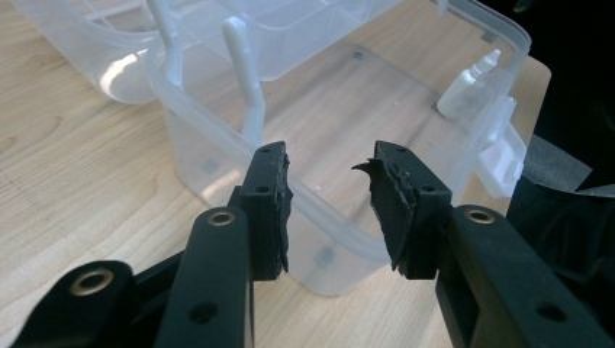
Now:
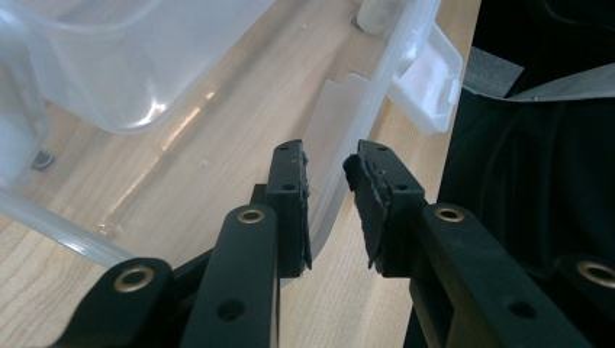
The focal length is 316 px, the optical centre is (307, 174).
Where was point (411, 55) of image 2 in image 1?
[492, 139]
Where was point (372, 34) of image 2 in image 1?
[449, 118]
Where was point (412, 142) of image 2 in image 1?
hidden
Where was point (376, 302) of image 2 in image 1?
[437, 325]
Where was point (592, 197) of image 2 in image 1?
out of view
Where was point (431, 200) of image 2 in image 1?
hidden
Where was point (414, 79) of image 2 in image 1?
[487, 156]
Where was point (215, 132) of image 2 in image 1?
[325, 170]
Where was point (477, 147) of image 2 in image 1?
[532, 225]
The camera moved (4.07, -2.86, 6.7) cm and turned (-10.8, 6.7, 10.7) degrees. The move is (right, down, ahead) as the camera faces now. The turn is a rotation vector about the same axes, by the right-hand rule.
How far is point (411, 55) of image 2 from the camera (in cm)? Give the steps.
In image 1: (492, 139)
Lens distortion: small
Corrected for the turn = (492, 139) rotated by (10.8, -6.7, -10.7) degrees = (438, 50)
Disparity in x = 438 − 411 = 27 px
Pixels from centre = 438 − 307 = 131 px
Depth = (focal length × move right − pixels from centre × move ahead) / disparity = (316 × 4.07 − 131 × 6.7) / 27 = (1286.12 − 877.7) / 27 = 408.42 / 27 = 15.1 cm
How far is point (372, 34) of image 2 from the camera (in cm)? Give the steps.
In image 1: (449, 118)
Lens distortion: small
Corrected for the turn = (449, 118) rotated by (10.8, -6.7, -10.7) degrees = (395, 35)
Disparity in x = 395 − 372 = 23 px
Pixels from centre = 395 − 307 = 88 px
Depth = (focal length × move right − pixels from centre × move ahead) / disparity = (316 × 4.07 − 88 × 6.7) / 23 = (1286.12 − 589.6) / 23 = 696.52 / 23 = 30.3 cm
